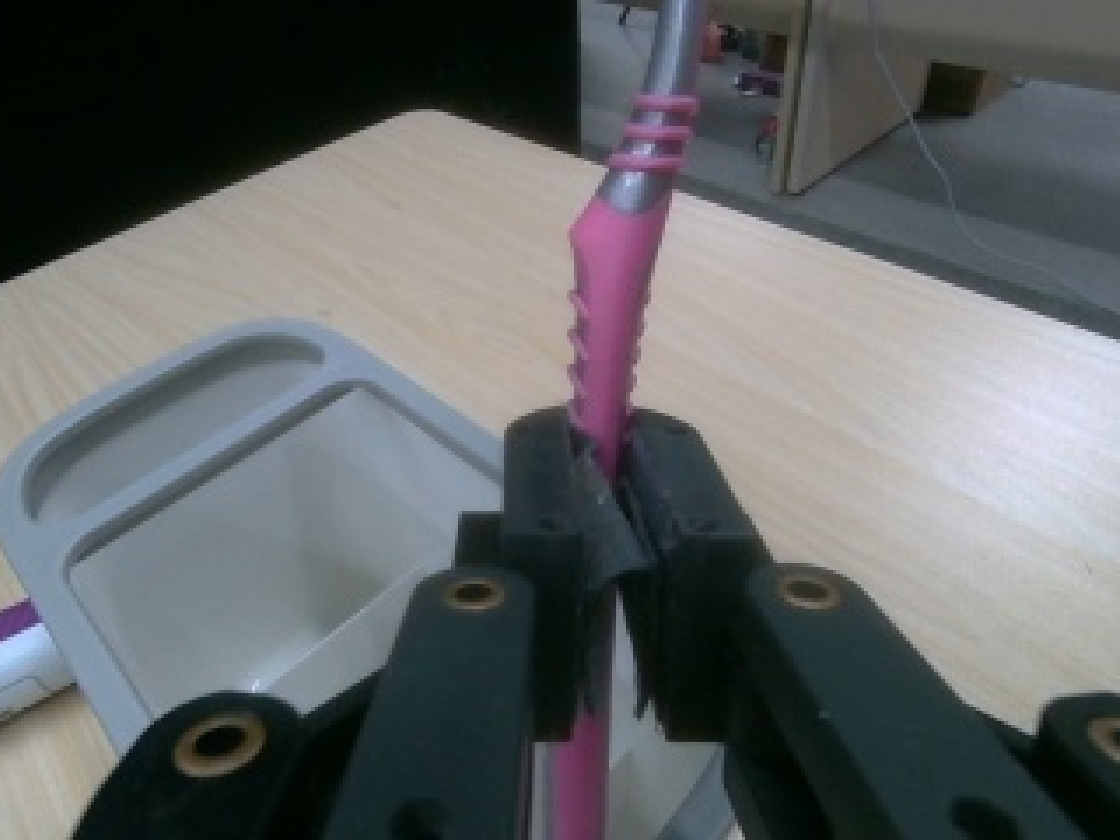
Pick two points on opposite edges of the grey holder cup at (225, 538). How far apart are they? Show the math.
Physical size ≈ 7.8 cm
Edge pixels: (55, 635), (454, 409)
Apparent size = √((454 − 55)² + (635 − 409)²) = 459 px
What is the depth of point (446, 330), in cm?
36.6
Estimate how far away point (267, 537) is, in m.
0.188
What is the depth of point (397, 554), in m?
0.213
